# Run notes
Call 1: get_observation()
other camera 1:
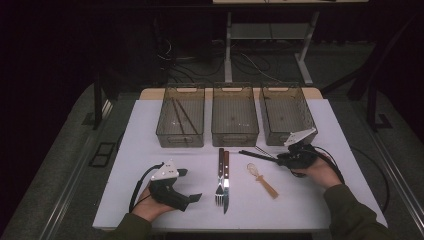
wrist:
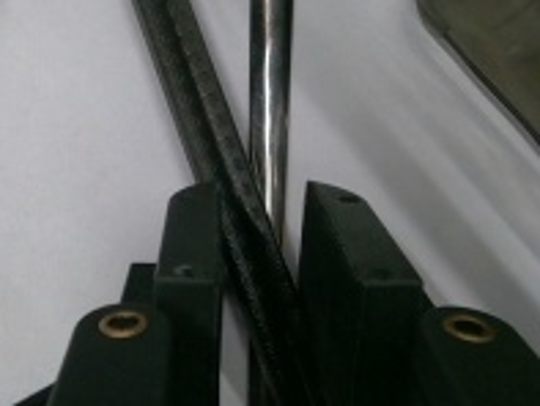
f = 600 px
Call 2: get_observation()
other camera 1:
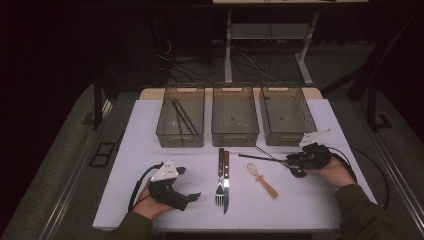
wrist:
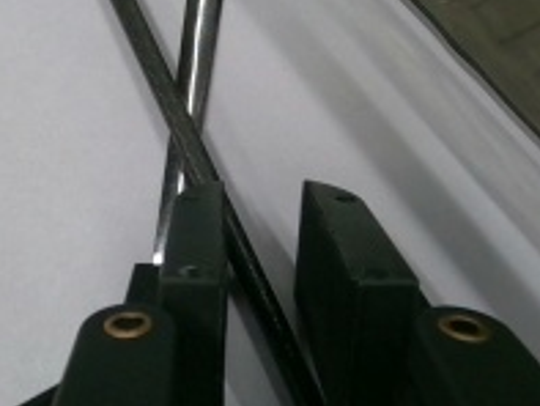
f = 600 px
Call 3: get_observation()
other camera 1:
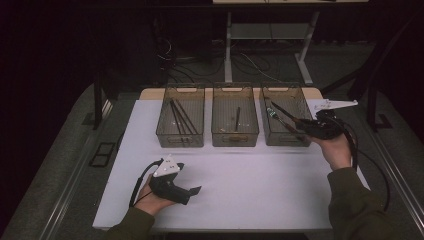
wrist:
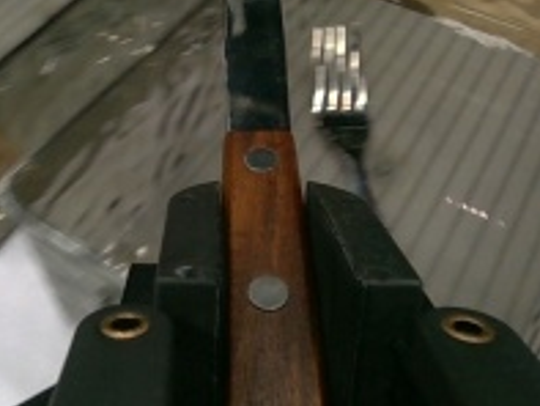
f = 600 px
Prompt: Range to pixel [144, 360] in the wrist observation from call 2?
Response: Approximately 0.060 metres.

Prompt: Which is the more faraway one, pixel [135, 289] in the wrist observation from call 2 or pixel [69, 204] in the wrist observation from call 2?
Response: Pixel [69, 204] in the wrist observation from call 2.

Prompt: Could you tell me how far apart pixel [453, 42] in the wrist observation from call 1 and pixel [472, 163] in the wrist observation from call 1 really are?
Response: Approximately 0.025 metres.

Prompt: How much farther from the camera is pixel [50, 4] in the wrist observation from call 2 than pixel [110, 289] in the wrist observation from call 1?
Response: 0.023 metres.

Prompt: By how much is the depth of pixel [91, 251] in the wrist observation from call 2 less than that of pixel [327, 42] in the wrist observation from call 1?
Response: 0.020 metres.

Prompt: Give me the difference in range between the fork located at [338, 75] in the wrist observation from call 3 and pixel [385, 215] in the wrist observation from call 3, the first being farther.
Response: Approximately 0.042 metres.

